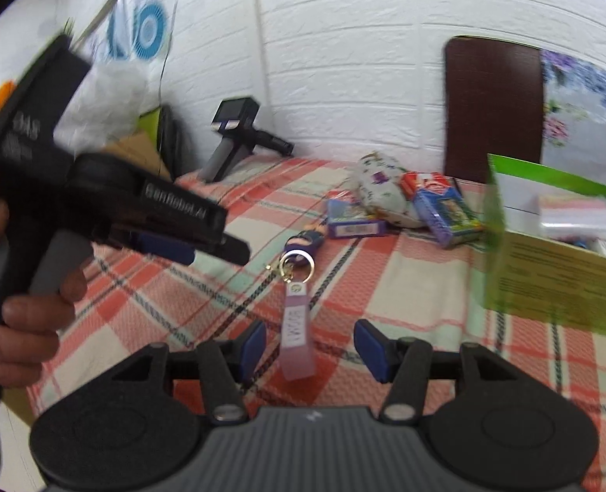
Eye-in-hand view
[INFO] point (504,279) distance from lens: 165 mm.
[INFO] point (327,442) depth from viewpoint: 46 mm.
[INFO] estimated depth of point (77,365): 173 mm.
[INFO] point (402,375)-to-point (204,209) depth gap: 66 mm.
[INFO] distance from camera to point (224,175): 525 mm.
